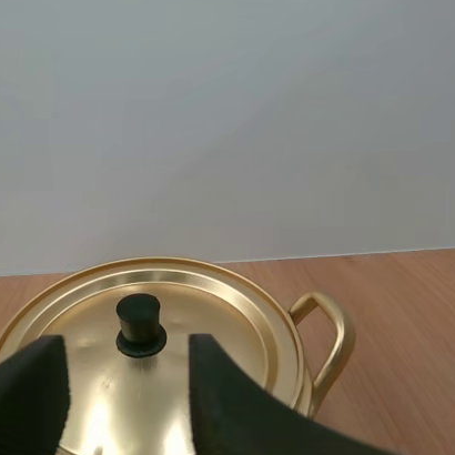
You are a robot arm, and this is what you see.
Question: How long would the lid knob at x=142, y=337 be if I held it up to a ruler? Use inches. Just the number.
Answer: 1.2

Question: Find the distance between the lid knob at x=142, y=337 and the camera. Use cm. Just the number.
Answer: 21.5

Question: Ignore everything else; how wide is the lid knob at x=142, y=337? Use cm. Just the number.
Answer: 2.0

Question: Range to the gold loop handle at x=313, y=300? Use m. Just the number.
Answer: 0.240

